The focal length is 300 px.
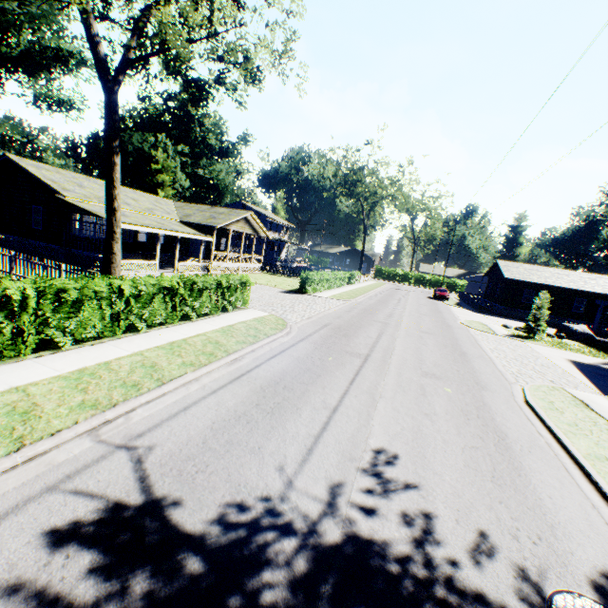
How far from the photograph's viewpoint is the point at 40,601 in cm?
283

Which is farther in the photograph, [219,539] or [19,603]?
[219,539]

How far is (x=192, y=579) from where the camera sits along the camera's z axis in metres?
3.21

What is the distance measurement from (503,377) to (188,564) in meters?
12.6

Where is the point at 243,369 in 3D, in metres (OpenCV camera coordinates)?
(-1.74, 1.87, 8.76)

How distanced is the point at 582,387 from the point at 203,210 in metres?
32.7

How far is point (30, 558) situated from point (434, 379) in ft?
34.2

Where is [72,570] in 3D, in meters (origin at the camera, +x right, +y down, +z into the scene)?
(-2.37, 2.73, 3.12)

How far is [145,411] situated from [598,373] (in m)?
20.3

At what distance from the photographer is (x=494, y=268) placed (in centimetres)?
4375

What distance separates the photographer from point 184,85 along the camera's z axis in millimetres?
12812

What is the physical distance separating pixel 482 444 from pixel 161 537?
6.60 metres

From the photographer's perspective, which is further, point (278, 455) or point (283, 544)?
point (278, 455)

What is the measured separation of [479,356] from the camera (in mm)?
14609

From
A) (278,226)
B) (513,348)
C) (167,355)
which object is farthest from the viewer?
(278,226)

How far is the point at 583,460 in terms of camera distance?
6719 millimetres

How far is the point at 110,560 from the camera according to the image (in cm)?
326

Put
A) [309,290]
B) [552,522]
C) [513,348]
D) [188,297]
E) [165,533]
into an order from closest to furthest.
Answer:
[165,533]
[552,522]
[188,297]
[513,348]
[309,290]

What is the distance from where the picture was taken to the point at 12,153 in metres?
65.6

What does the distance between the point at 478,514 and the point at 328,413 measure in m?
3.24

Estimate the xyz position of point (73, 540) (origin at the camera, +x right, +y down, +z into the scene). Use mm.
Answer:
(-2586, 2650, 3412)

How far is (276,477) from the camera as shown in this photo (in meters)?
4.84

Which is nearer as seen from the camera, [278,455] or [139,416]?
[278,455]
